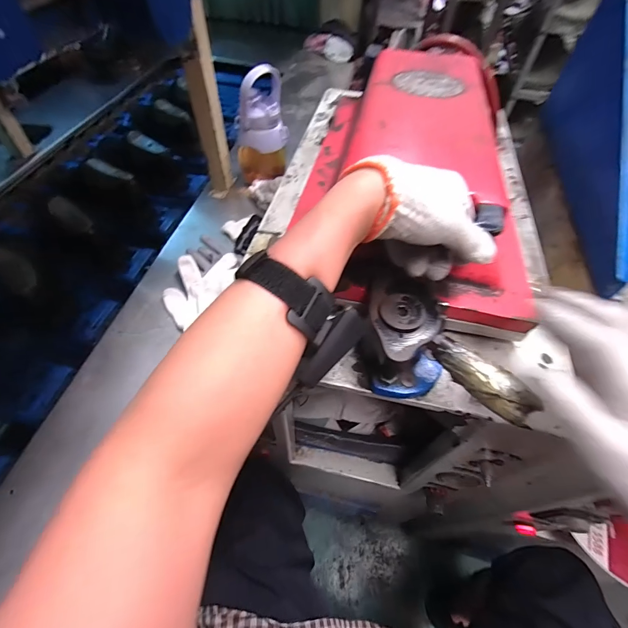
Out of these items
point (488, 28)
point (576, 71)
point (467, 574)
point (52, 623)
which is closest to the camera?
point (52, 623)

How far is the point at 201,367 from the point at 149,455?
49 mm

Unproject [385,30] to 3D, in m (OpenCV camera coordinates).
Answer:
(0.287, -1.141, 1.361)

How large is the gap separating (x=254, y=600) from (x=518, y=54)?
2298 mm

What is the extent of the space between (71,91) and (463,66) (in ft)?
3.721

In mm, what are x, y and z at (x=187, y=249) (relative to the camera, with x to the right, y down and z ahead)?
(-239, -122, 640)

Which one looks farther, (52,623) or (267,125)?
(267,125)

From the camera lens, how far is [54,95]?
38.80 inches

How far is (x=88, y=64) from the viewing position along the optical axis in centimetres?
107.9

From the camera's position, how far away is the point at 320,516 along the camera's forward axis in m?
1.007

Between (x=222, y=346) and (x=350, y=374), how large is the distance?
0.616 feet

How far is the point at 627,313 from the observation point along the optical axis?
16.28 inches

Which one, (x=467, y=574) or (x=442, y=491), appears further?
(x=467, y=574)

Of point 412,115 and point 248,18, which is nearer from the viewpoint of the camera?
point 412,115

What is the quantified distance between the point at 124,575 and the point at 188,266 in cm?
52.1

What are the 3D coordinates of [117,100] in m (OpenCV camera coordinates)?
(-0.634, -0.687, 1.086)

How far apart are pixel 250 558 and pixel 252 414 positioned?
386 millimetres

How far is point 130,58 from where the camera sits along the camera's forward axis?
1.150 metres

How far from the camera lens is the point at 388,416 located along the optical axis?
26.08 inches

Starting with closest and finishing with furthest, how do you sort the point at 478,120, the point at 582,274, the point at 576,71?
the point at 478,120, the point at 582,274, the point at 576,71

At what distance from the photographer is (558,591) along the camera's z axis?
1.818 feet

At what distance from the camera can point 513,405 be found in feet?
0.870

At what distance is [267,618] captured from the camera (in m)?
0.436
